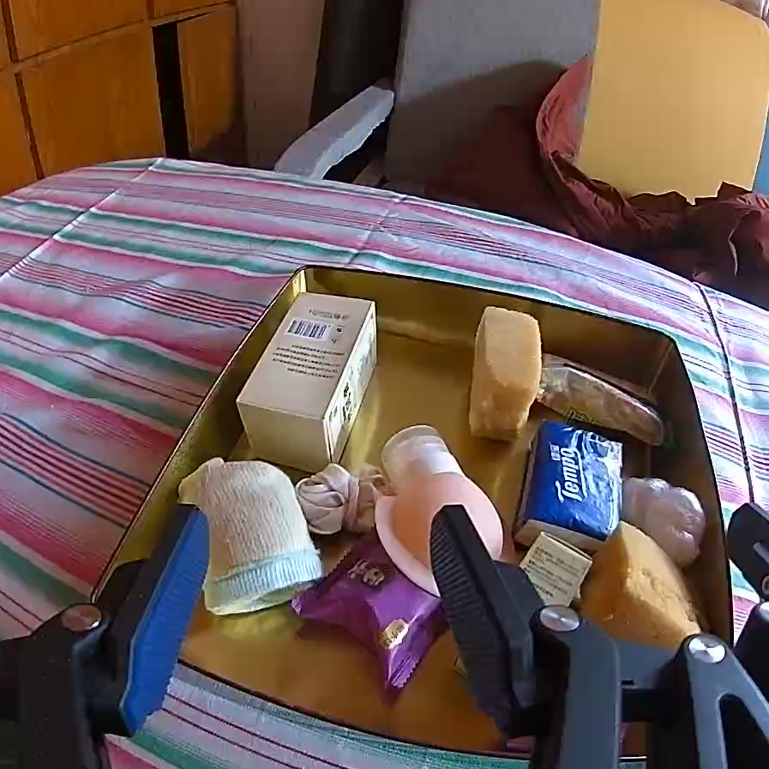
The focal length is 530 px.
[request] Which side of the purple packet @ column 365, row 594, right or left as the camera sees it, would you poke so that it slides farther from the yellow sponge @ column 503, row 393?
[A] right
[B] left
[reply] A
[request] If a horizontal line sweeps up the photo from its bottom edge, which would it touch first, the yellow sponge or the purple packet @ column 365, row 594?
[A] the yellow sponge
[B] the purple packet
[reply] B
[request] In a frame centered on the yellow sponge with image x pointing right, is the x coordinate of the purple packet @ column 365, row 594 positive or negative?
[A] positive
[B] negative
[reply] B
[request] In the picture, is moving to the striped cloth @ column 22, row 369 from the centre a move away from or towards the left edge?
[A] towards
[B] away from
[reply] A
